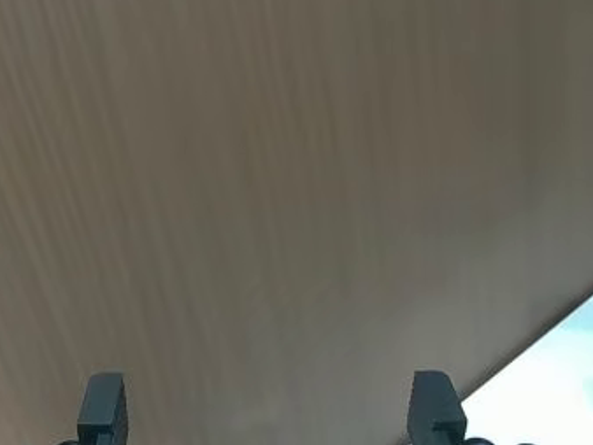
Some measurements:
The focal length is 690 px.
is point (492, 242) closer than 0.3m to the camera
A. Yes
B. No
B
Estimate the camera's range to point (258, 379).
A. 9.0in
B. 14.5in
B
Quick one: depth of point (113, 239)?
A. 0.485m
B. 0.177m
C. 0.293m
C
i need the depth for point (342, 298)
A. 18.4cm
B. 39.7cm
B
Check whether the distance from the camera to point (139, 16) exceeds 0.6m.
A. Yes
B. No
B
